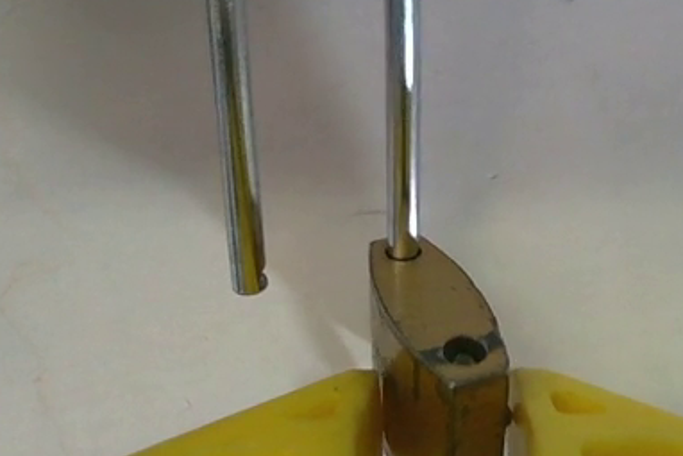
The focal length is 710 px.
> What's the sideways correction so the jaws line up with the padlock at (435, 369)? A rough figure will do.
Left 1 mm
> For alignment with the padlock at (435, 369), how much vertical motion in the tool frame does the gripper need? A rough figure will do.
Up 14 mm
